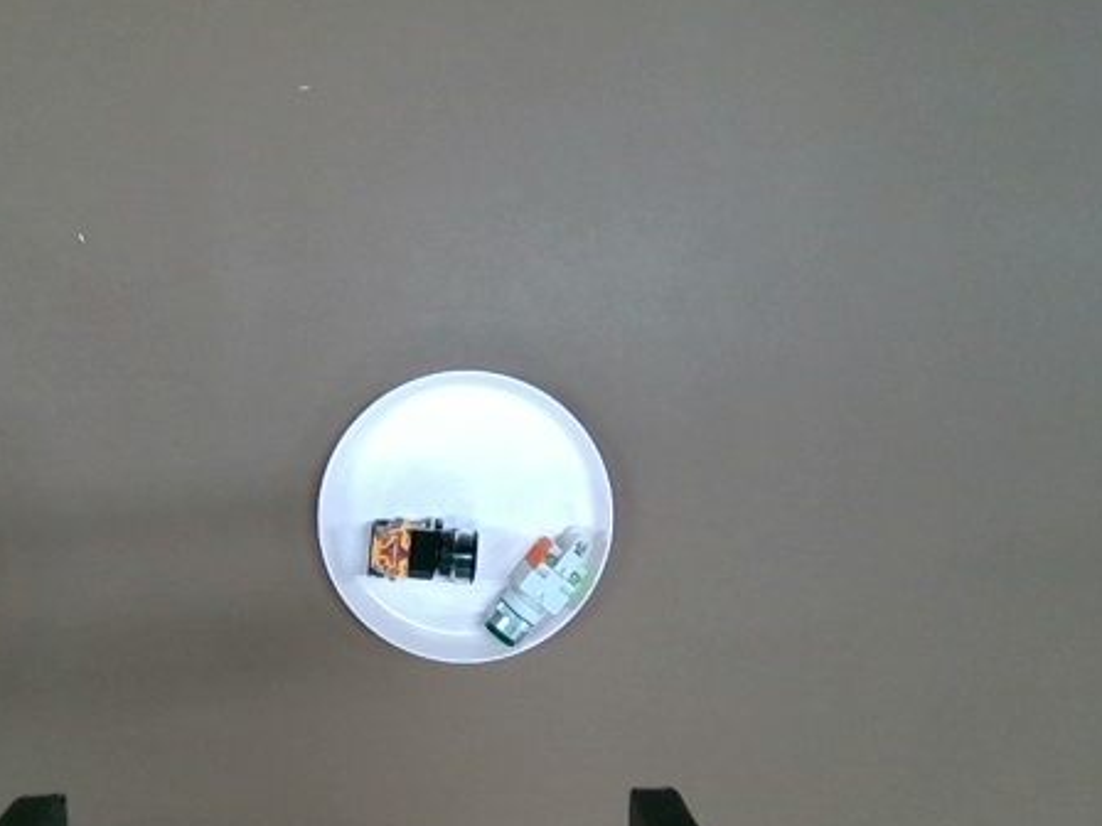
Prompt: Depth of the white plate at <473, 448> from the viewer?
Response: around 60.4 cm

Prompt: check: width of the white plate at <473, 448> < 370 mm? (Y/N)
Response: Y

